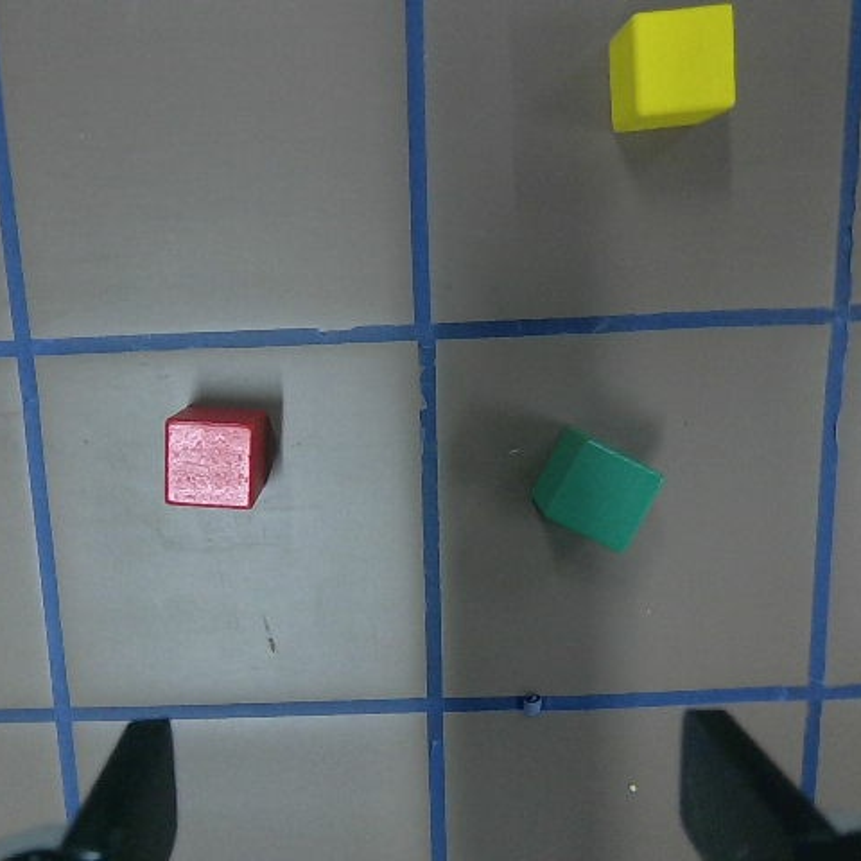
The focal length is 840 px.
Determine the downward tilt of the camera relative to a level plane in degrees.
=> 75 degrees
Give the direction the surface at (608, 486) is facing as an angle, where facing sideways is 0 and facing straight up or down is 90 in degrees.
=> 87 degrees
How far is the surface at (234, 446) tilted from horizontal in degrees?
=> 6 degrees
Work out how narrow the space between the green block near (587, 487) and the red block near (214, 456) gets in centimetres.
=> 16 cm
